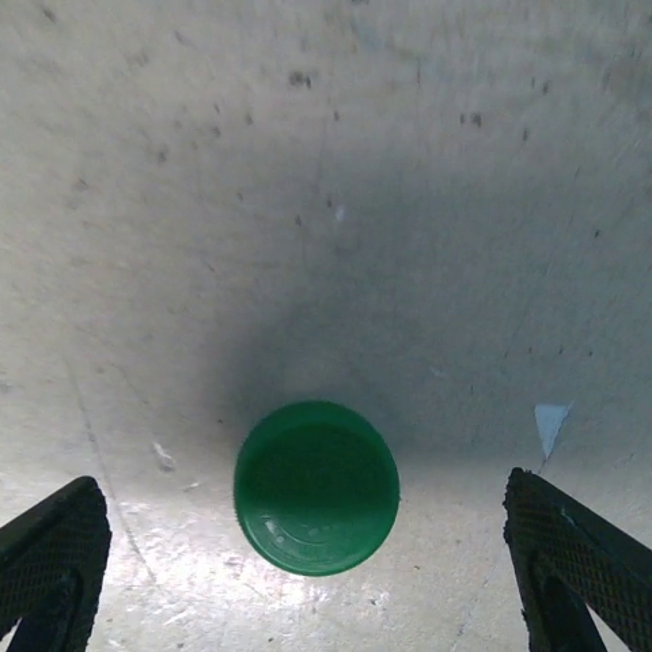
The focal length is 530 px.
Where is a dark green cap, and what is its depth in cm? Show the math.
Position in the image: (317, 488)
Edges: (317, 401), (317, 576)
Size in the image = 576 − 401 = 175 px
Physical size ≈ 4.0 cm
Distance = focal length × physical size ÷ size in the image = 530 × 4.0 ÷ 175 = 12.1 cm
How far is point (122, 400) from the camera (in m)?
0.131
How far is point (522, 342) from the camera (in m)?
0.135
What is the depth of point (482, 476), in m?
0.136
